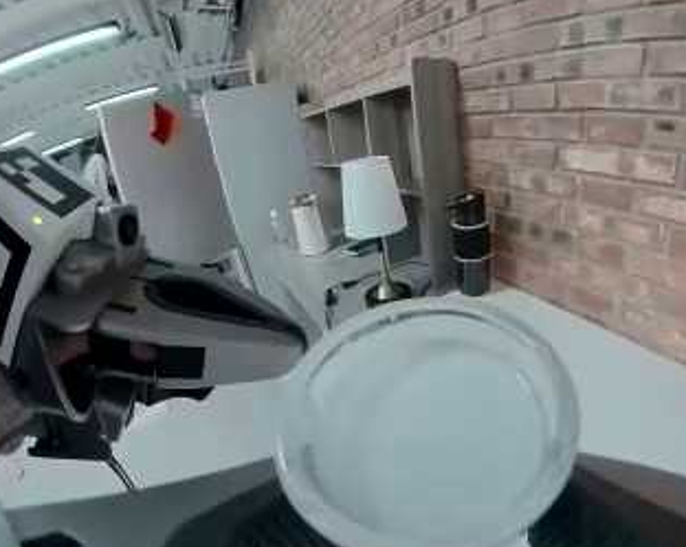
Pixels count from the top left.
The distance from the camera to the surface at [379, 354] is 0.07 meters.
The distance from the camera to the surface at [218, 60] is 4.15 meters.
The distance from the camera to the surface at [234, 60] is 3.90 meters.
